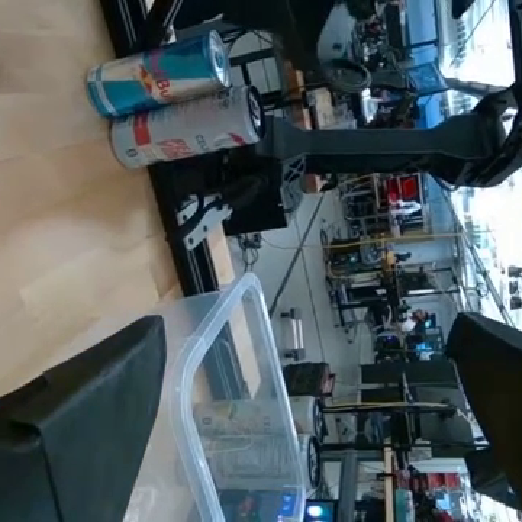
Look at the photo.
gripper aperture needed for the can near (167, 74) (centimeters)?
4.8
